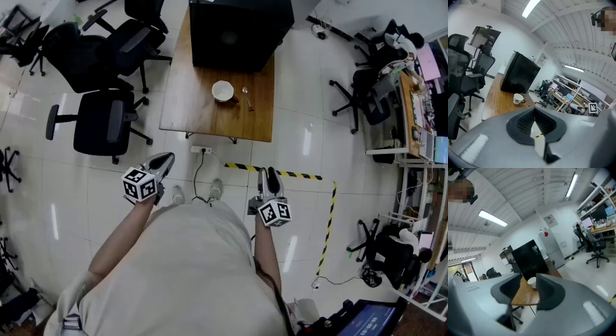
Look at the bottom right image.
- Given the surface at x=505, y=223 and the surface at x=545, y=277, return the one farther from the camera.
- the surface at x=505, y=223
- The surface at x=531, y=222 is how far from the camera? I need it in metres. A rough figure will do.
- 2.2 metres
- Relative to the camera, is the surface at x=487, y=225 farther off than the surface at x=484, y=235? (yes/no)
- no
